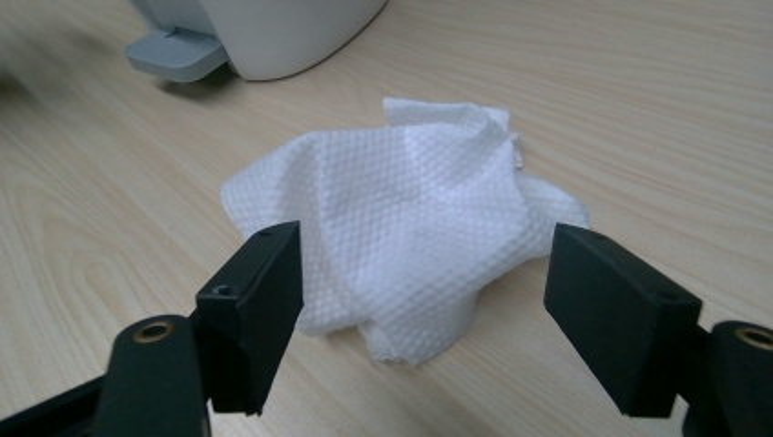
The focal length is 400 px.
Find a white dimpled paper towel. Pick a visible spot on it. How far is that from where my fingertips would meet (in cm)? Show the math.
Where the fingertips would meet: pixel (417, 241), depth ≈ 11.2 cm
White dimpled paper towel: pixel (409, 195), depth ≈ 15.9 cm
Ahead = object depth - fingertip depth = 15.9 - 11.2 = 4.7 cm
Right of the fingertips ≈ 0.0 cm
Down from the fingertips ≈ -1.6 cm
Straight-line distance = sqrt(ahead^2 + right^2 + down^2) = sqrt(4.7^2 + 0.0^2 + (-1.6)^2) = 5.0 cm
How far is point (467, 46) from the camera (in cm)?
27.4
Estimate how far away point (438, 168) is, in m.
0.158
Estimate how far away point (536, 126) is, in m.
0.218
